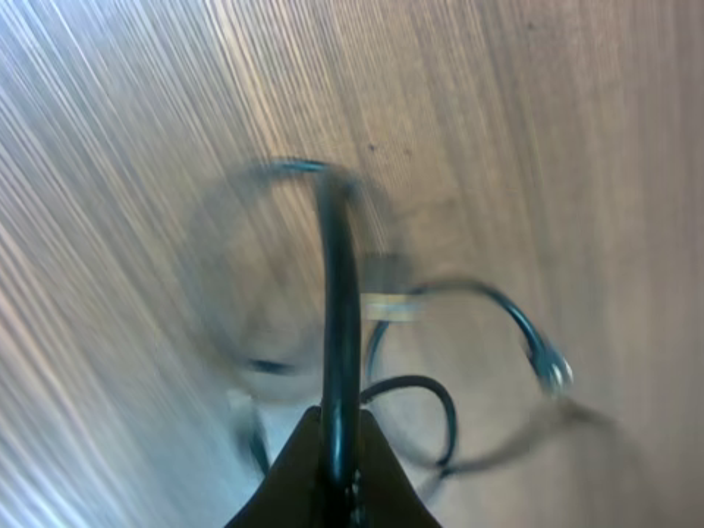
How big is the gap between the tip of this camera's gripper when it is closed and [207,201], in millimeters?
170

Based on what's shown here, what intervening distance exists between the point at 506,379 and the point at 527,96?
0.634ft

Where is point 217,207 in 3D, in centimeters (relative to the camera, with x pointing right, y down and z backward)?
(-6.8, -2.8, -23.8)

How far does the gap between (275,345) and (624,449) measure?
1.130ft

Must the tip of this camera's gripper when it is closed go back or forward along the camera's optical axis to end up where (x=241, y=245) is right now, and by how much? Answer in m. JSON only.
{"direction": "forward", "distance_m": 0.153}

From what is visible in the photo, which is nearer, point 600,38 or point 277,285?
point 277,285

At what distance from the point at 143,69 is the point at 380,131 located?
12.0 cm

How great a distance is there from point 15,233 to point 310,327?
0.152m

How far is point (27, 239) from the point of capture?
0.211 metres

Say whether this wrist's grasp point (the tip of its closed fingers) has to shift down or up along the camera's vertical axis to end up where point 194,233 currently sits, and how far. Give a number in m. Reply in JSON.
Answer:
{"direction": "up", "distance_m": 0.049}

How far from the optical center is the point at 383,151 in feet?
0.862

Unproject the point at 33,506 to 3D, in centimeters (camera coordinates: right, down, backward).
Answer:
(-16.9, 12.9, -24.5)

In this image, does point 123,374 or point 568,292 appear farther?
point 568,292

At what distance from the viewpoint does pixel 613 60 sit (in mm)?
303

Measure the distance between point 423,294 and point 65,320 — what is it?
0.197 m

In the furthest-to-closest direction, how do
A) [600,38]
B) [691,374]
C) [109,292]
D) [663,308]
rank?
[691,374] > [663,308] > [600,38] > [109,292]

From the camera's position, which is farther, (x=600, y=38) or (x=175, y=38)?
(x=600, y=38)

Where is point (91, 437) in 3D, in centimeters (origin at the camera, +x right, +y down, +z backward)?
(-13.8, 9.2, -24.7)

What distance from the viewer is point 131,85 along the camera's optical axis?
8.26 inches

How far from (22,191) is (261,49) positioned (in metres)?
0.126

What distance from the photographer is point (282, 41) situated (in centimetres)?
22.8

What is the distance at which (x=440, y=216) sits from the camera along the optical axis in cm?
28.7

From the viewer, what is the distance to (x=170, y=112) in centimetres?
21.9

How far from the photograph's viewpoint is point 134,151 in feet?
0.714

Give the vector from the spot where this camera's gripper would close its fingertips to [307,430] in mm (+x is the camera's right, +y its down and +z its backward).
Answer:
(-5, -5, 14)

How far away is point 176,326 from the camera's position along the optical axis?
0.247 meters

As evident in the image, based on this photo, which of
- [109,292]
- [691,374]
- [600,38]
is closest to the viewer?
[109,292]
